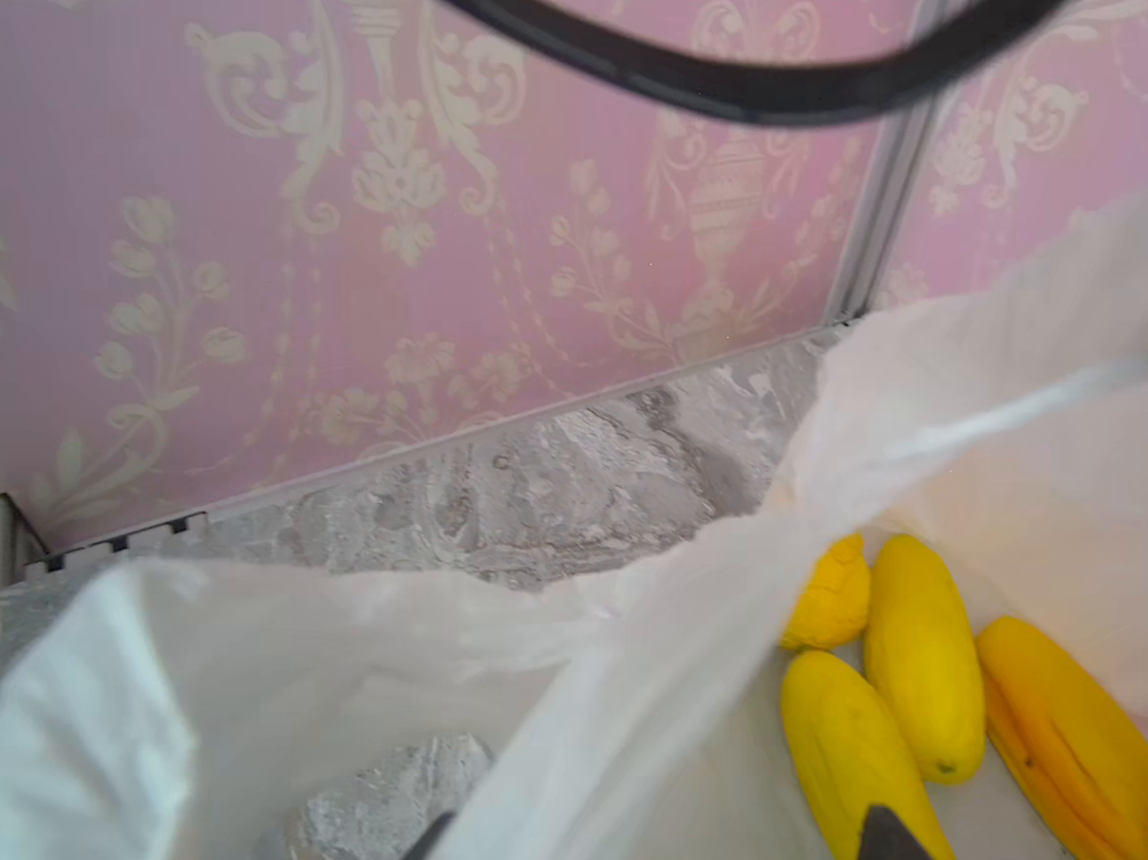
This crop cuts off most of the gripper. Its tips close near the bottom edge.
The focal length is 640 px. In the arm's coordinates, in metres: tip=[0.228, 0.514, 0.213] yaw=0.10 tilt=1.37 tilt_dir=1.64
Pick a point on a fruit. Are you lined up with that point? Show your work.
Fruit: at (924, 660)
Spot straight below the gripper: below the image
Offset right in the image ≈ 0.149 m
Offset up in the image ≈ 0.156 m
Image right, in the arm's axes = (cos(yaw), sin(yaw)) = (cos(0.10), sin(0.10)) = (0.995, 0.100)
Image up, in the arm's axes = (-sin(yaw), cos(yaw)) = (-0.100, 0.995)
Move = offset right * image right + offset up * image up = 0.149 * (0.995, 0.100) + 0.156 * (-0.100, 0.995) = (0.133, 0.170) m
Goal = tip + move = (0.228, 0.514) + (0.133, 0.170) = (0.361, 0.684) m
Length of the move = sqrt(0.133^2 + 0.170^2) = 0.216 m
Lined up (within 0.02 m)? 0.216 >= 0.02, so no
